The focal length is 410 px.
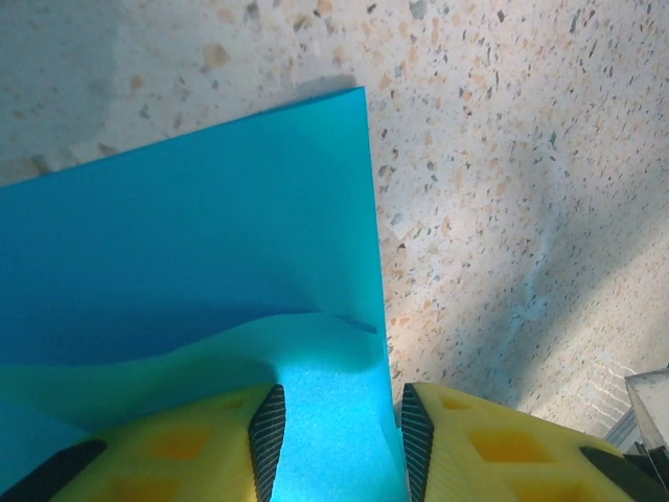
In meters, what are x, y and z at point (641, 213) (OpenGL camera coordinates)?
(0.159, 0.019, -0.208)

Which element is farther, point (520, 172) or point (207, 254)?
point (520, 172)

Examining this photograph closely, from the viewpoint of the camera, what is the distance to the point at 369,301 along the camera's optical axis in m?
0.10

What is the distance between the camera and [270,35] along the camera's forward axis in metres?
0.06

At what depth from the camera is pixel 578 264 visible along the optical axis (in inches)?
7.02

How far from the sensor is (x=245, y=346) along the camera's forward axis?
0.08m

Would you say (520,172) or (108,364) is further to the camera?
(520,172)

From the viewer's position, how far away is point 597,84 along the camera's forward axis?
132 millimetres

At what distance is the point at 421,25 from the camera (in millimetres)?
80

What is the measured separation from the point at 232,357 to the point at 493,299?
9.7 centimetres

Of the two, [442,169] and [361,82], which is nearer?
[361,82]

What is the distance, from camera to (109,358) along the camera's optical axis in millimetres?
65

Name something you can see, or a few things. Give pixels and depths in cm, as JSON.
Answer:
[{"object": "paper", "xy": [188, 230], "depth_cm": 6.5}]

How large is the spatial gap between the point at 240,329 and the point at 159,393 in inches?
0.71

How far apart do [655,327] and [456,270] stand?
327 mm

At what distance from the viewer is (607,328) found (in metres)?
0.25

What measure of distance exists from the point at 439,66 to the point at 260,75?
43 millimetres

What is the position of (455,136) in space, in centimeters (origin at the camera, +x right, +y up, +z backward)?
(2.9, 2.8, -9.8)
